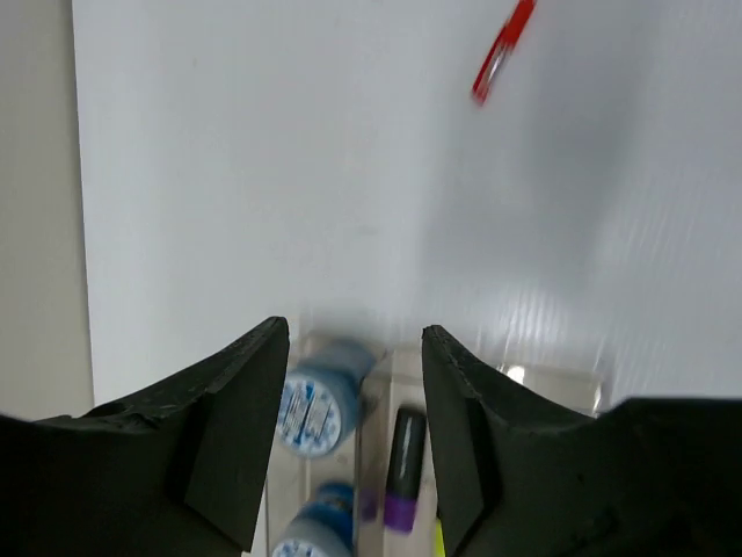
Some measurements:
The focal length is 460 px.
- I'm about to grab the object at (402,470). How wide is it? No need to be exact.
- 1 inch.
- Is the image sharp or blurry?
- Somewhat blurry.
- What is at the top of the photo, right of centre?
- It looks like a pen lying on the white surface.
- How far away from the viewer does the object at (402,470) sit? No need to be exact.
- 14 inches.
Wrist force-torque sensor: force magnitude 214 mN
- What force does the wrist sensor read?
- The wrist sensor reads 214 mN.
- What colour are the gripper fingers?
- The gripper fingers are black.
